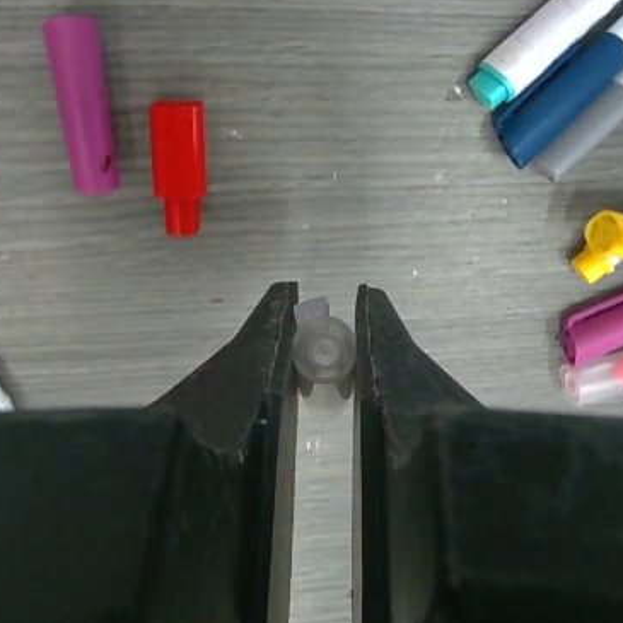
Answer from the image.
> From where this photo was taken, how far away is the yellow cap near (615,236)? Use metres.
0.177 metres
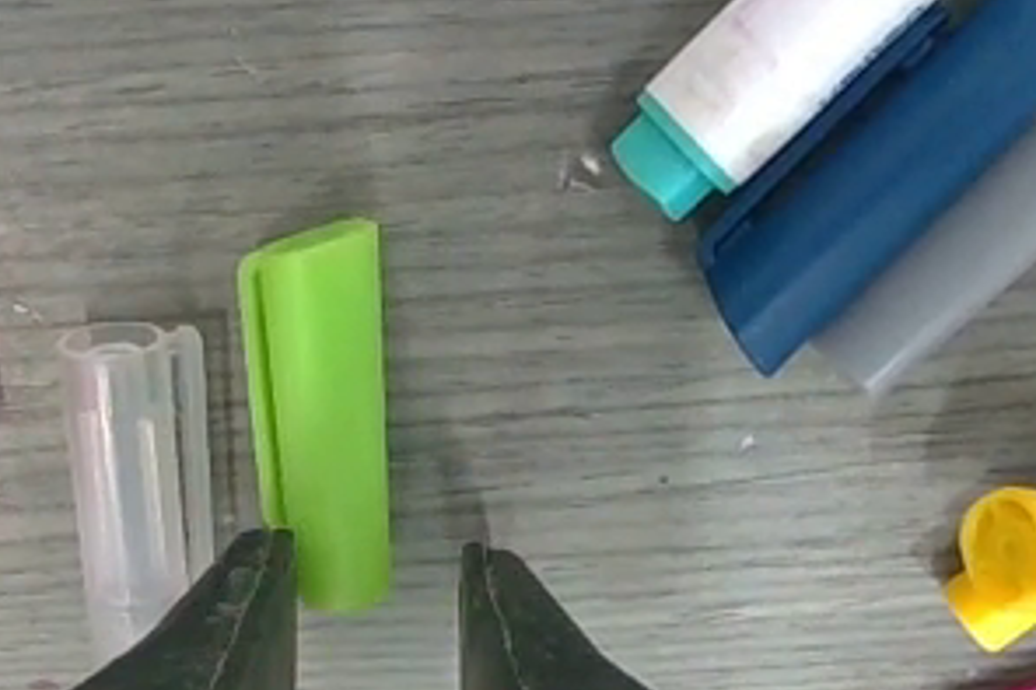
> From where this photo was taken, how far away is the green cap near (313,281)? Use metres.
0.132 metres
